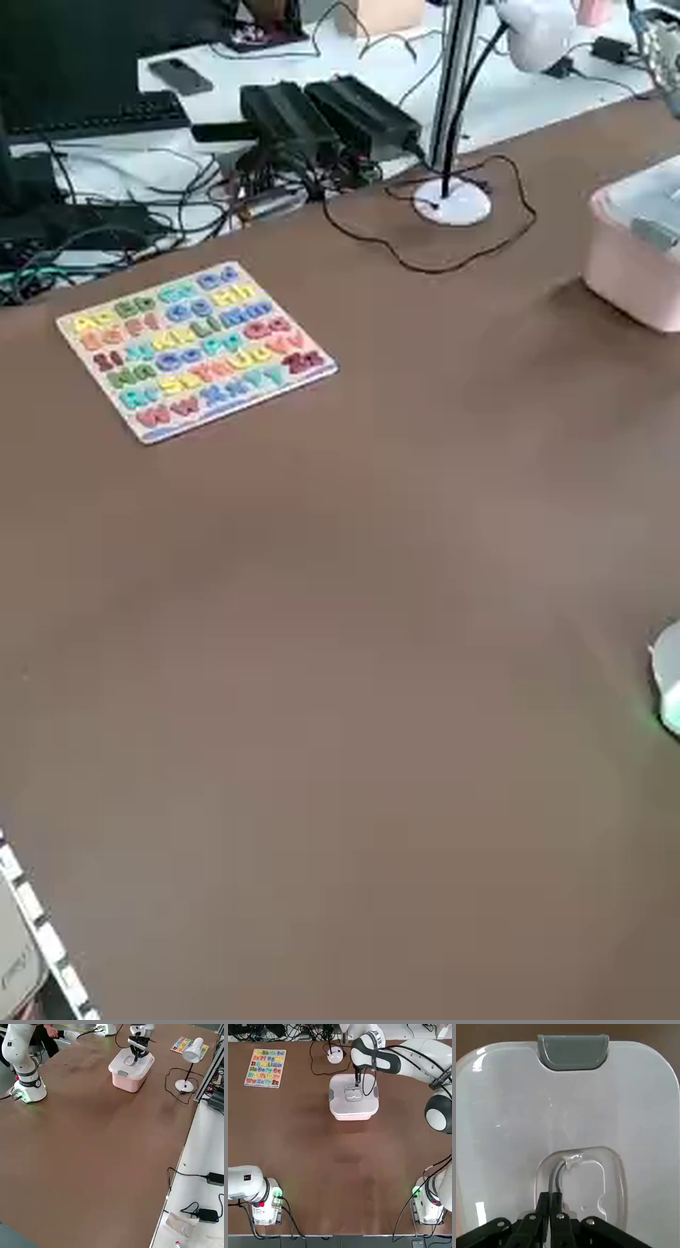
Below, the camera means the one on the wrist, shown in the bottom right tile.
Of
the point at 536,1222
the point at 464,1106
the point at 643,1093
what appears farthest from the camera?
the point at 643,1093

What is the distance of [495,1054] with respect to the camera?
0.155 m

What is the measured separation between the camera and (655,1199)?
20.5cm

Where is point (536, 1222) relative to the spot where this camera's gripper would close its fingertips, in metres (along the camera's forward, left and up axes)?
(-0.053, 0.005, 0.006)

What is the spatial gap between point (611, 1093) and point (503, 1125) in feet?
0.359

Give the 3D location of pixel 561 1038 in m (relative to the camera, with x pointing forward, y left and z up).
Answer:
(0.160, 0.006, 0.087)

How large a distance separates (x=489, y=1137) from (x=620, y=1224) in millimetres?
167

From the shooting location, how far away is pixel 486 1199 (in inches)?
6.63

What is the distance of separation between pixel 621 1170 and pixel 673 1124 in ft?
0.252

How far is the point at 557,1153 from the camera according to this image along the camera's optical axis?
0.593 feet

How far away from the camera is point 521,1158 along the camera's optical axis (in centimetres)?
17.3

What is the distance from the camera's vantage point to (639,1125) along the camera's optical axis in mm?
193

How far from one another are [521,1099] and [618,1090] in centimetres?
9.7

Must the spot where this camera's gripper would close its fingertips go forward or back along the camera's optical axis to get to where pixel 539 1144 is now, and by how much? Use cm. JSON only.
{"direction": "forward", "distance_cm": 2.1}

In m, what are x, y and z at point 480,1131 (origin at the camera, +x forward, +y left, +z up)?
(0.162, 0.080, 0.004)

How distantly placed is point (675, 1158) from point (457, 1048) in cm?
34.8

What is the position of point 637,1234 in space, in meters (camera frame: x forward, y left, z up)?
(0.204, -0.079, -0.111)

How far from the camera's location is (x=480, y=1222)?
0.547ft

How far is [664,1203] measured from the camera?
20.9cm

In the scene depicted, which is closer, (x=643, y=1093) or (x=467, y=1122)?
(x=467, y=1122)

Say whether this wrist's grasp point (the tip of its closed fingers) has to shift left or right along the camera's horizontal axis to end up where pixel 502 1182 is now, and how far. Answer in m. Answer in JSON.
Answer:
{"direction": "left", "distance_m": 0.050}

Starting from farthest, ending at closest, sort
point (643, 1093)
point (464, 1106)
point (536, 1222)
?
1. point (643, 1093)
2. point (464, 1106)
3. point (536, 1222)

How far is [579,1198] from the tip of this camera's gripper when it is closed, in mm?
45

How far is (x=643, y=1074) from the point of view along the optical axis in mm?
188

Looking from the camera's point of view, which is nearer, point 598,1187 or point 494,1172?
point 494,1172

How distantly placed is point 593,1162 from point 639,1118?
0.223 ft
